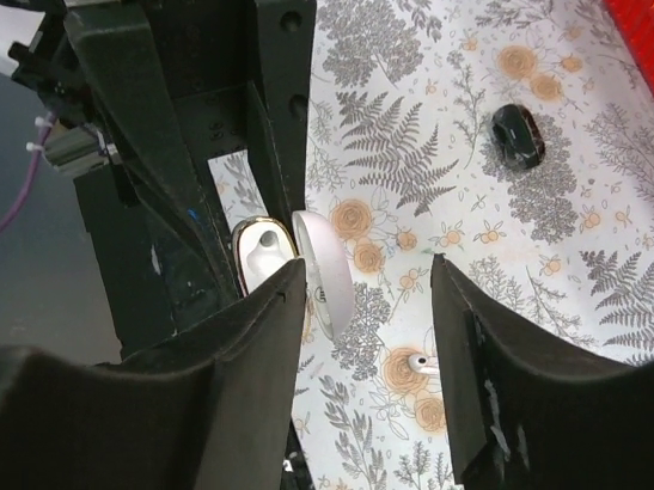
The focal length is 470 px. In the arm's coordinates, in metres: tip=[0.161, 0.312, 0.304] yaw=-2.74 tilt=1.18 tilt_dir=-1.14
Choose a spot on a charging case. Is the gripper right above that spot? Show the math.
Charging case: at (262, 244)
Spot straight below the gripper: (398, 327)
Error right in the image ≈ -0.045 m
Error up in the image ≈ 0.016 m
Image right, in the arm's axes = (cos(yaw), sin(yaw)) = (cos(-2.74), sin(-2.74)) = (-0.920, -0.391)
Image up, in the arm's axes = (-sin(yaw), cos(yaw)) = (0.391, -0.920)
Move = error right × image right + error up × image up = -0.045 × (-0.920, -0.391) + 0.016 × (0.391, -0.920) = (0.048, 0.003) m
Goal = tip + move = (0.161, 0.312) + (0.048, 0.003) = (0.209, 0.315) m
Length of the move = √(0.048² + 0.003²) = 0.048 m
Lined up (within 0.02 m)? 0.048 ≥ 0.02, so no
